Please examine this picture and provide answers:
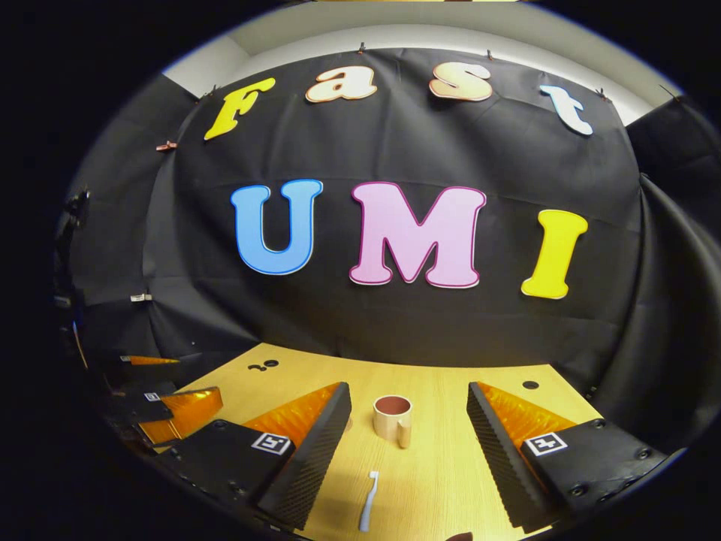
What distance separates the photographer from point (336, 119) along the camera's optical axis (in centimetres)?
59.6

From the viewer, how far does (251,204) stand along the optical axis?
0.684m

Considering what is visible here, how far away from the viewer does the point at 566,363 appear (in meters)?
0.541

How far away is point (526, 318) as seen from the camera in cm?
56.8

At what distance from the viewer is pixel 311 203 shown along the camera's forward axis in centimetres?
64.6

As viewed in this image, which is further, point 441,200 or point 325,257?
point 325,257

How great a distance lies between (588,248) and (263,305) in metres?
1.080

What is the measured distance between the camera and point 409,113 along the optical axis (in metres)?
0.555

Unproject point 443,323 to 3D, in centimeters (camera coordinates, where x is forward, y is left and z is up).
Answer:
(63.8, -23.1, -17.1)

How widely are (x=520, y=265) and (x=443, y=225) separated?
0.824 feet

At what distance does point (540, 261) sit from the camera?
530 mm

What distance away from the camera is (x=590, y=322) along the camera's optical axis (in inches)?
19.39

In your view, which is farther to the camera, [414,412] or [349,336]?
[349,336]

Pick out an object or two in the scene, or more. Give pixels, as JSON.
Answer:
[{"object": "pale toothbrush", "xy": [369, 503]}, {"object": "desktop", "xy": [438, 481]}]

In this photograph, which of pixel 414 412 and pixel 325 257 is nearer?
pixel 414 412

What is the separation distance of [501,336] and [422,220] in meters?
0.451

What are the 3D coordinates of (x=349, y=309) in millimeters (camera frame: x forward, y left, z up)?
(701, 34, -127)

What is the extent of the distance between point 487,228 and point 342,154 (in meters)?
0.465
